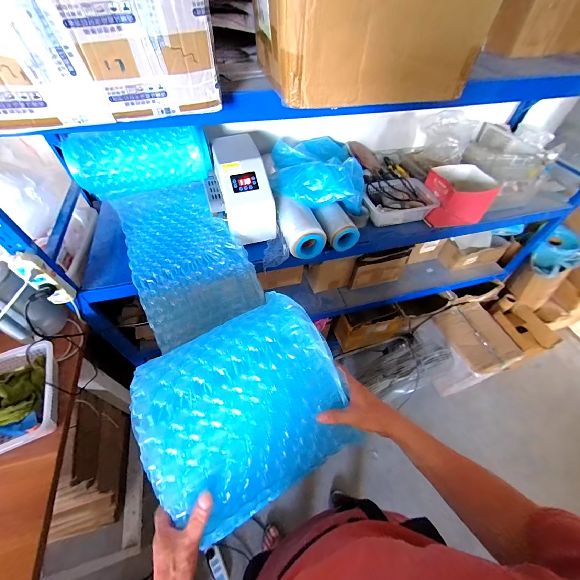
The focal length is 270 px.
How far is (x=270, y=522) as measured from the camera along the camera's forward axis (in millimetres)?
1159

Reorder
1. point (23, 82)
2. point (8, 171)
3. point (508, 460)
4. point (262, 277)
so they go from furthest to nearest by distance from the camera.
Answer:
1. point (508, 460)
2. point (262, 277)
3. point (8, 171)
4. point (23, 82)

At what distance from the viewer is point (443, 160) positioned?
1.164 meters

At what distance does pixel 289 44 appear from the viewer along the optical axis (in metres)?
0.409

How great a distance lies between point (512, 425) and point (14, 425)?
2229 millimetres

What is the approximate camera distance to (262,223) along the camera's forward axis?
871mm

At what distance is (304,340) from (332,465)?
1.141m

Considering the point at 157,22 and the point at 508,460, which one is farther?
the point at 508,460

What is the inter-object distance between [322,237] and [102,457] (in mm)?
1225

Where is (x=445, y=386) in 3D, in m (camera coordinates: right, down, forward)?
(0.837, 0.519, 1.445)

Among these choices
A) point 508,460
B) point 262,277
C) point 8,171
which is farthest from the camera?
point 508,460

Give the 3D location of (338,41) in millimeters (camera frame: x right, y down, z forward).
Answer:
(74, -383, 413)

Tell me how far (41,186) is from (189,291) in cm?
66.0

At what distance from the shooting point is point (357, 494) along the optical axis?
4.189ft

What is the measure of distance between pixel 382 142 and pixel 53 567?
2200 mm

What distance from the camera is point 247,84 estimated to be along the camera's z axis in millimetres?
578

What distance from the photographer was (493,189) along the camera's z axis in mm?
968

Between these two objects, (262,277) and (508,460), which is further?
(508,460)

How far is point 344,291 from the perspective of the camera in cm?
135.0

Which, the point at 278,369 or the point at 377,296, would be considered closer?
the point at 278,369

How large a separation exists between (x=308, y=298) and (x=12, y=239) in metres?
1.041

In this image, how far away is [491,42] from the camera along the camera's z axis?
0.835 meters

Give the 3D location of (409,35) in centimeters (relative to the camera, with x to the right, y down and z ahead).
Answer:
(19.5, -41.5, 43.7)
